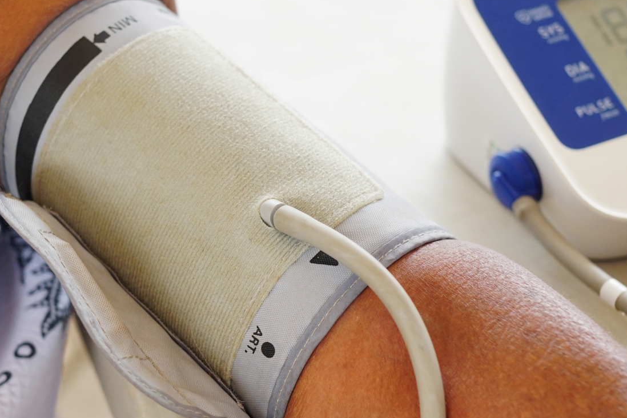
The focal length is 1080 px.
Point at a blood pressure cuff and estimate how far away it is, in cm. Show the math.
Pixel: (184, 209)
Edge pixels: (45, 31), (304, 363)
Span in the image = √((304 - 45)² + (363 - 31)²) = 421 px
Actual span ≈ 13.9 cm
Depth = focal length × actual span / span in the image = 1080 × 13.9 / 421 = 35.7 cm
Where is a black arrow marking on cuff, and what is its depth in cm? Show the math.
Pixel: (46, 107)
Edge pixels: (15, 185), (83, 37)
Span in the image = √((83 - 15)² + (185 - 37)²) = 163 px
Actual span ≈ 5.7 cm
Depth = focal length × actual span / span in the image = 1080 × 5.7 / 163 = 37.8 cm
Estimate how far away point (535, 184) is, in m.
0.43
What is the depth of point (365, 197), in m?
0.35
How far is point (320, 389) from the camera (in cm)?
33.1
